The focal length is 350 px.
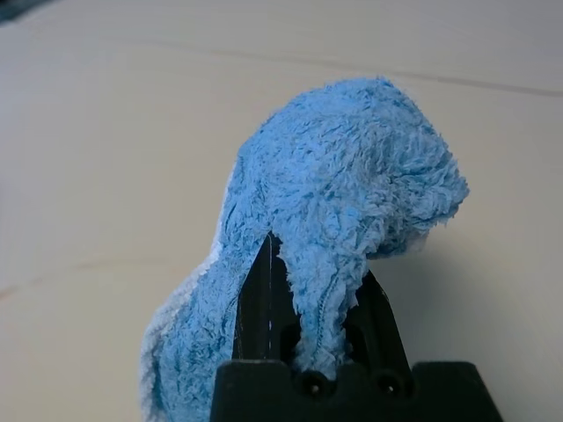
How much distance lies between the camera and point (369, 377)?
0.062 m

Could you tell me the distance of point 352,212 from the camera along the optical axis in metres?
0.095

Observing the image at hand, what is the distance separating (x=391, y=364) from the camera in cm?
7.2

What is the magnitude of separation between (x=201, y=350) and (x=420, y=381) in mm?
79

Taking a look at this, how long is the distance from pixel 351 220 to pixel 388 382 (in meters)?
0.042

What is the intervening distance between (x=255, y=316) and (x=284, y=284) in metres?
0.012

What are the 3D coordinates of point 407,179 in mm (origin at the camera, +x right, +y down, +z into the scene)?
(41, -10, 107)

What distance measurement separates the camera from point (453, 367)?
63mm

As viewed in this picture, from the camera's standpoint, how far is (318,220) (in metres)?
0.096

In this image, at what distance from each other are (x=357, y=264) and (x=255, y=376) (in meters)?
0.040

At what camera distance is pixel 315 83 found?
0.434 metres

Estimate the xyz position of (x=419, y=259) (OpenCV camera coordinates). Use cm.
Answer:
(10.9, 3.8, 26.5)

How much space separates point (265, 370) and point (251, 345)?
0.016 meters

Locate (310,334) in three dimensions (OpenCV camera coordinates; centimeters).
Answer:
(0.8, 3.0, 8.4)

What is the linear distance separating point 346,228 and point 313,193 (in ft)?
0.045

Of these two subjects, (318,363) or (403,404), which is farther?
(318,363)

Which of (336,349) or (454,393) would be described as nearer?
(454,393)

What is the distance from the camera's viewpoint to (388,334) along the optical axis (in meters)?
0.079

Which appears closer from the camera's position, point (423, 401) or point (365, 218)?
point (423, 401)

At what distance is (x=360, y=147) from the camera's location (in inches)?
3.93

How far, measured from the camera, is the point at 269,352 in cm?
7.6
